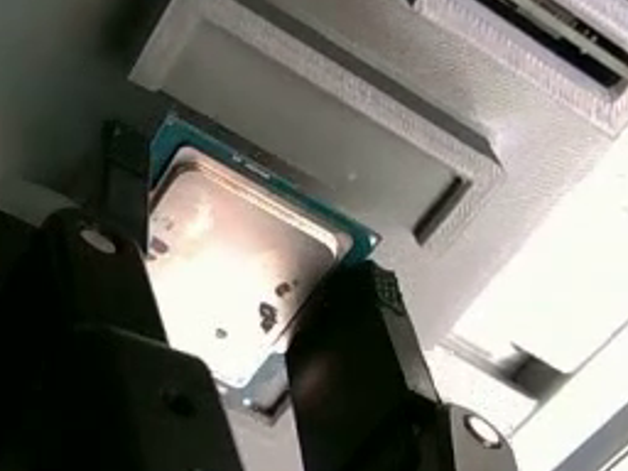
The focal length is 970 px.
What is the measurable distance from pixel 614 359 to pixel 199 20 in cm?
11.0

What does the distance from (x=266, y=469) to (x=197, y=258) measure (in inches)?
2.60

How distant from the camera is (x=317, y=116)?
0.153 m

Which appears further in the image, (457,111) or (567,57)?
(457,111)

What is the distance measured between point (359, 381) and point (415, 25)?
0.057m

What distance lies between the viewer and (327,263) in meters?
0.153

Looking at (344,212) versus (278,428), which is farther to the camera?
(278,428)

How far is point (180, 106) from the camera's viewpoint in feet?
0.495

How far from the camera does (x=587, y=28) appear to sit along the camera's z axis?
0.452 feet

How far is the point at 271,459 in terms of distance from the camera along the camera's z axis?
0.196 metres

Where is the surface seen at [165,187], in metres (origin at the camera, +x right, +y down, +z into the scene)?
(-0.022, -0.007, 0.143)

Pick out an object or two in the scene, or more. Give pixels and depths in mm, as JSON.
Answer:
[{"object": "silver-grey square cpu", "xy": [241, 266], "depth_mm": 150}]

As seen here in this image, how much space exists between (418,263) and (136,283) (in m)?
0.077

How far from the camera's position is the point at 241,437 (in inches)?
7.53

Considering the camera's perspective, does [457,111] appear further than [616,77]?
Yes

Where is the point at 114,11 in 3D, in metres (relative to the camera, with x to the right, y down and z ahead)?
(-0.031, -0.035, 0.152)

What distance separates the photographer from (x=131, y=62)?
0.483 feet

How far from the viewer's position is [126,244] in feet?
0.375
